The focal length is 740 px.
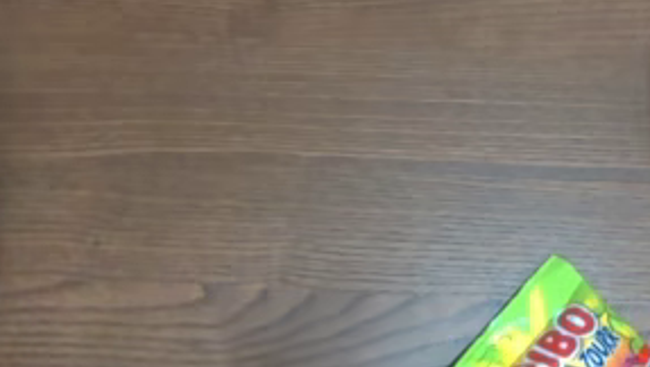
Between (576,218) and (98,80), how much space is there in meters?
0.331

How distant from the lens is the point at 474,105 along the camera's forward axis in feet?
1.645

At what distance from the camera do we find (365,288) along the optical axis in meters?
0.463

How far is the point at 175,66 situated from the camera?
524 mm

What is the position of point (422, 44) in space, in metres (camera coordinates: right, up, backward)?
(0.069, 0.095, -0.519)

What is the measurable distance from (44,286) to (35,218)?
0.045 meters

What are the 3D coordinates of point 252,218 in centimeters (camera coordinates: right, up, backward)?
(-4.5, -2.4, -48.3)

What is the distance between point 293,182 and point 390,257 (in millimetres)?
81

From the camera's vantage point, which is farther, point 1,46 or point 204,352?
point 1,46

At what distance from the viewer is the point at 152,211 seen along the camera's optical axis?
19.25 inches

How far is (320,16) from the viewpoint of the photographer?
0.531 meters

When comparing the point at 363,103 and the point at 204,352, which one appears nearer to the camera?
the point at 204,352

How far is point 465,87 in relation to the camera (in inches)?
19.93

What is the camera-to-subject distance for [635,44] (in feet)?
1.672

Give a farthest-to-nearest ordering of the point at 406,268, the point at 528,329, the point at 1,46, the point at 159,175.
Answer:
the point at 1,46
the point at 159,175
the point at 406,268
the point at 528,329

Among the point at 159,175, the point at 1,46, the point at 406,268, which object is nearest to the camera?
the point at 406,268

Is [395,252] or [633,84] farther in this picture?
[633,84]

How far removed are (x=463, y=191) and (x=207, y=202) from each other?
0.545 ft

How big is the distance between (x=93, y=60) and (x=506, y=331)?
327 millimetres

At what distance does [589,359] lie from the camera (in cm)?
41.2

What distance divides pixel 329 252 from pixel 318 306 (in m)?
0.036

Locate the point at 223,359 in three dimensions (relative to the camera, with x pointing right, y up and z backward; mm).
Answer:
(-61, -108, -453)

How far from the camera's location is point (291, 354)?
1.482ft
